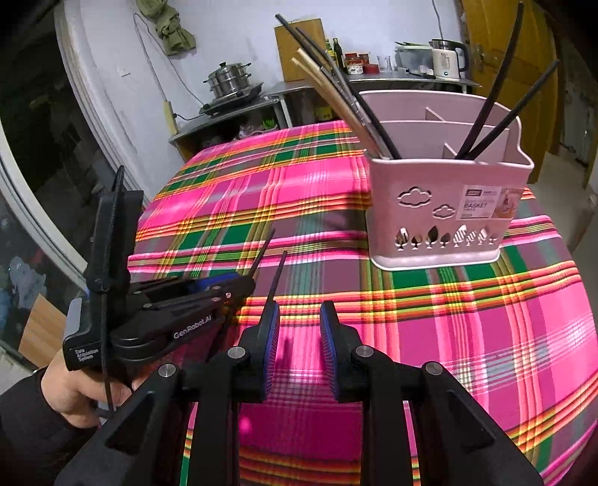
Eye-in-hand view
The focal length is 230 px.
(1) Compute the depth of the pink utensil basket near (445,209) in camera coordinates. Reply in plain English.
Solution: It's about 14.7 cm away.
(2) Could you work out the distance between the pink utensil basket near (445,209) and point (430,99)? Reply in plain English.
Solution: About 11.5 cm apart.
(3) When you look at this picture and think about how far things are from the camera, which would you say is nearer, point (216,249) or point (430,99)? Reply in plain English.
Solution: Closer: point (430,99)
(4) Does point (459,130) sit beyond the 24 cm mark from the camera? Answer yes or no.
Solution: no
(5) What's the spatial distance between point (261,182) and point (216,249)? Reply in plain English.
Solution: It's about 14.6 cm.
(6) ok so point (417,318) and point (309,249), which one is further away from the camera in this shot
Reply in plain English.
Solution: Point (309,249) is further.
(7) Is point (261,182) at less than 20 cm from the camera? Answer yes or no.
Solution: no
